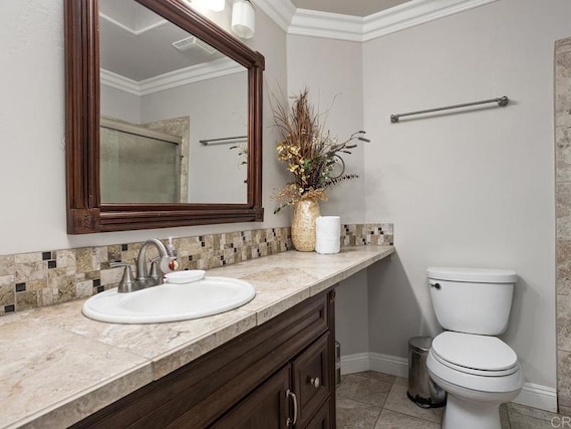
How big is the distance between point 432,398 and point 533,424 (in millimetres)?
475

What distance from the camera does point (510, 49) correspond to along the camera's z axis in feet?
6.08

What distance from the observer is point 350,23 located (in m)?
2.18

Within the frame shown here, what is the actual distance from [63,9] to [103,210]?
1.96 ft

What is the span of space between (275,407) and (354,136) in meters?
1.77

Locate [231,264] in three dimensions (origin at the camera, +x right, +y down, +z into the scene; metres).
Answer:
(-0.26, 0.24, 1.52)

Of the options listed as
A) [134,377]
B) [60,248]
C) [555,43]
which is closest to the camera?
[134,377]

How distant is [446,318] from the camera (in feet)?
5.97

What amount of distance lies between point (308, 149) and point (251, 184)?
0.43m

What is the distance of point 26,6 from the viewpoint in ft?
2.79

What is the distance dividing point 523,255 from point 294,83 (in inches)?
67.0

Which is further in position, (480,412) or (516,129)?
(516,129)

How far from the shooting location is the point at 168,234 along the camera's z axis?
1.26 meters

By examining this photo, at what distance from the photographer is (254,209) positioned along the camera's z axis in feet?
5.61

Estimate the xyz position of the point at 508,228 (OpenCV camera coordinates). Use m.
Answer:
(1.28, 0.08, 1.86)

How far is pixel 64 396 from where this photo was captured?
42 cm

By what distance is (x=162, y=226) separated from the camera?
1.20m

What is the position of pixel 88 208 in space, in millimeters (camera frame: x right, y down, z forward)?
(-590, -18, 955)

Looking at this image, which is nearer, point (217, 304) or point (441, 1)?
point (217, 304)

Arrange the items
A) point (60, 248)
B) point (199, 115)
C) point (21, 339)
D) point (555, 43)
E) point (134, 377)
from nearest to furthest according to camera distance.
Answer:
point (134, 377)
point (21, 339)
point (60, 248)
point (199, 115)
point (555, 43)

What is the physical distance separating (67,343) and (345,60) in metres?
2.23

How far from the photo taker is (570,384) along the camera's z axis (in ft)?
5.66

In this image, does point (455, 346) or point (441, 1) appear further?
point (441, 1)
